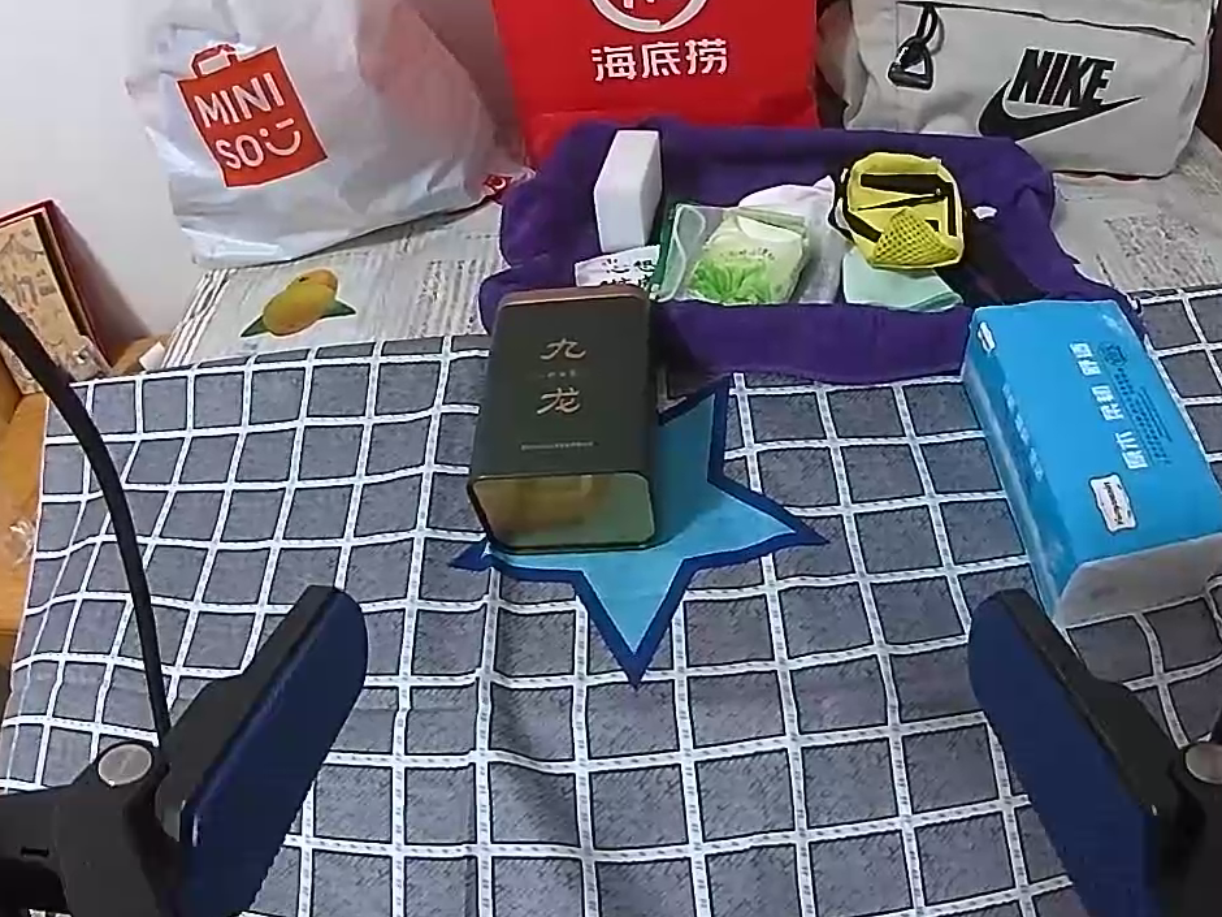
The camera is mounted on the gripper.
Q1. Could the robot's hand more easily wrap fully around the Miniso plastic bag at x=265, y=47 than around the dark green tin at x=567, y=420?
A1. no

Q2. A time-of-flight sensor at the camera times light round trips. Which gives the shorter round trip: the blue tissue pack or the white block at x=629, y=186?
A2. the blue tissue pack

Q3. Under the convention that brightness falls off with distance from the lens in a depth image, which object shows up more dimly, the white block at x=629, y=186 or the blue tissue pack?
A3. the white block

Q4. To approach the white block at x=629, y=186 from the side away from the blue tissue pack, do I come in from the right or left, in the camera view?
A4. left

